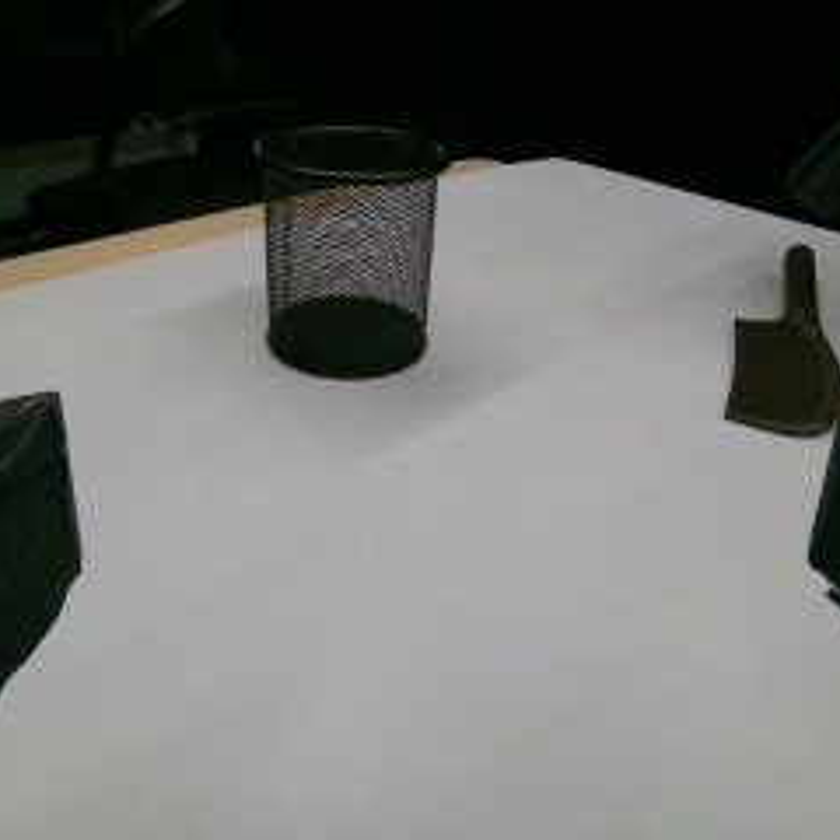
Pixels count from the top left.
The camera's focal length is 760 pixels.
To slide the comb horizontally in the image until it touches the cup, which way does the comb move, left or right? left
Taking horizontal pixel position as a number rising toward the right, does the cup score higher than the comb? no
